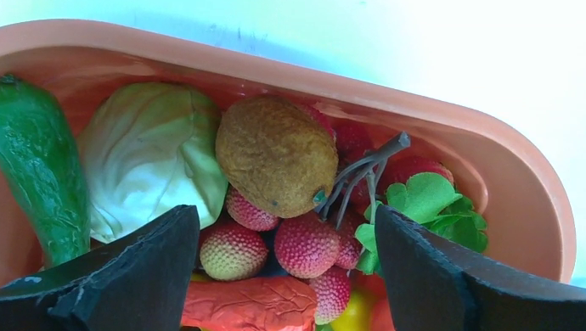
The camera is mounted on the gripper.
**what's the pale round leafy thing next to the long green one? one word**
Cabbage

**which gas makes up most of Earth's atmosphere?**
Nitrogen

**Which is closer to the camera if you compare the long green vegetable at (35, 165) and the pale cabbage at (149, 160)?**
long green vegetable

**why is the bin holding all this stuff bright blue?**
It isn't blue, it's pinkish-orange.

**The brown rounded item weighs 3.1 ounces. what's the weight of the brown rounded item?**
3.1 ounces

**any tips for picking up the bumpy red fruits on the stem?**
Grip them lightly and lift slowly so they don't pull off the stem.

